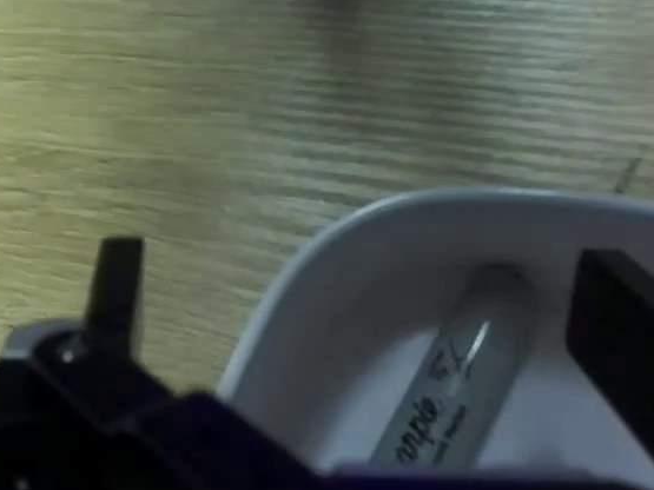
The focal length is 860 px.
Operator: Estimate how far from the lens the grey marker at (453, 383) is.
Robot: 224 mm
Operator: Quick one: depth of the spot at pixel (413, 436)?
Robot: 220 mm
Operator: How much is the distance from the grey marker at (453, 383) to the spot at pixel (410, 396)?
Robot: 11 mm
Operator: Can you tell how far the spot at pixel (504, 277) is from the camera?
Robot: 233 mm
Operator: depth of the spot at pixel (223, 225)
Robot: 262 mm
